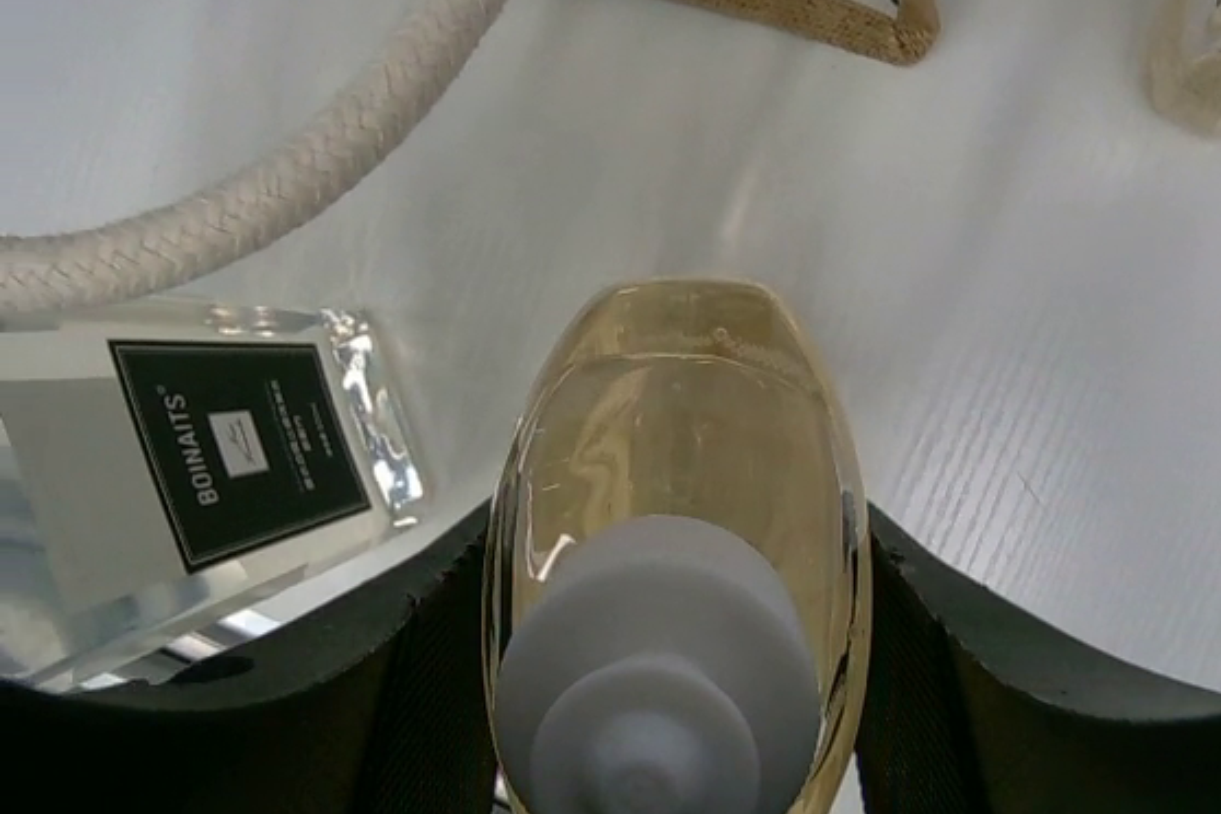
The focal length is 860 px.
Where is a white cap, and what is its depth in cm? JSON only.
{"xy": [659, 703], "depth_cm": 8.1}
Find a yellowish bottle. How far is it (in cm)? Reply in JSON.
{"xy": [679, 572], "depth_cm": 9.0}
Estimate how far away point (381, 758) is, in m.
0.077
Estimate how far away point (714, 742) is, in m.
0.081
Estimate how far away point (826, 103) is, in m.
0.270
